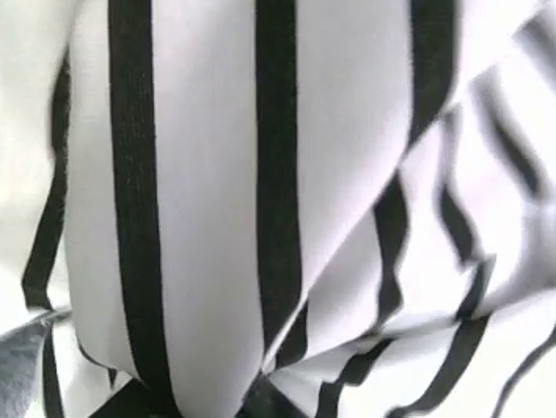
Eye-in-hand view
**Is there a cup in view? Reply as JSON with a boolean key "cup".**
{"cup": false}

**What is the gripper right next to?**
The gripper is right next to a piece of striped fabric.

**Let me know the depth of the point at column 47, row 49. Measure in centimeters.**
12.7 centimetres.

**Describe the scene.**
This is a close-up of white fabric with black stripes, folded and bunched so that the stripes run in different directions. Some parts of the cloth are blurry. Parts of what looks like a gripper show at the bottom and lower left edges.

**What distance separates the striped garment at column 190, row 117 from the camera (centimeters)?**
10.4 centimetres.

**How far off is the point at column 16, row 126 from whoever took this picture (centimeters)?**
12.9 centimetres.

**Distance of the point at column 159, row 159 from the lens (centimeters)?**
10.2 centimetres.

